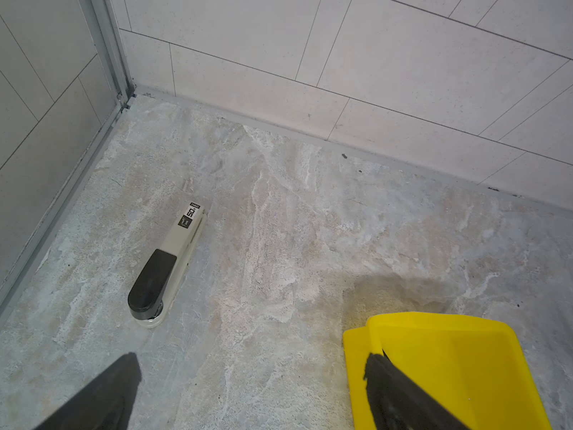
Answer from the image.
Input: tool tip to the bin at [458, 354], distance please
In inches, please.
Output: ~14.4 in
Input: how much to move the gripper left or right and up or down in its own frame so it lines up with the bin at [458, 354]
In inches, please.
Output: 10.7 in to the right, 7.7 in down
